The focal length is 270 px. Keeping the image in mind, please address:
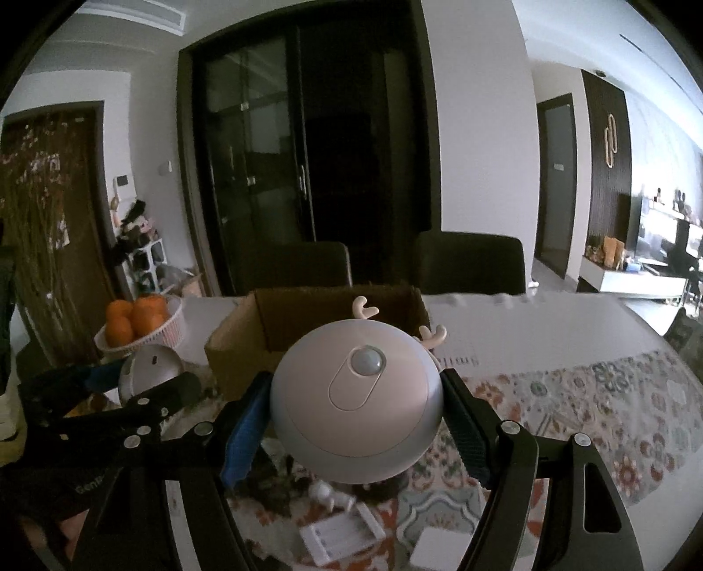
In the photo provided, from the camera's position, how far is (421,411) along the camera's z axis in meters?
0.09

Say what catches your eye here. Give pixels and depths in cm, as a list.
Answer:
- round antlered light [356,395]: 8.8 cm
- dark doors [303,167]: 138.7 cm

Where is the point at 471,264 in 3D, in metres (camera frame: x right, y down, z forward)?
(0.358, -0.118, 0.779)

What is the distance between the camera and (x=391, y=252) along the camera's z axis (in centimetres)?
168.6

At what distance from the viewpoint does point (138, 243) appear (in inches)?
53.68

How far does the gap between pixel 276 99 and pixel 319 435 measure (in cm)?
173.4

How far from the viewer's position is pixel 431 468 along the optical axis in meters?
0.26

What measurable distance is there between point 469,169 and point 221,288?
1.80m

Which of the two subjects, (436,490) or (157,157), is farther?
(157,157)

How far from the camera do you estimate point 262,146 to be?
1.36 m

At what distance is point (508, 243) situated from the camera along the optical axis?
74.6 centimetres

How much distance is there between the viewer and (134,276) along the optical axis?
1.51 metres

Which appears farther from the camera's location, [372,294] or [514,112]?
[514,112]

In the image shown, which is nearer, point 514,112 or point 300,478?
point 300,478

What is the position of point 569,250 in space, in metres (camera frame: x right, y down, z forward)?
(2.340, -0.572, 2.254)

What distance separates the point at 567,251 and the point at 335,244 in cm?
287.6

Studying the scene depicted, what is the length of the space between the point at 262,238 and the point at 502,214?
1462 millimetres

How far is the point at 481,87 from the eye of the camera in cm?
96.4
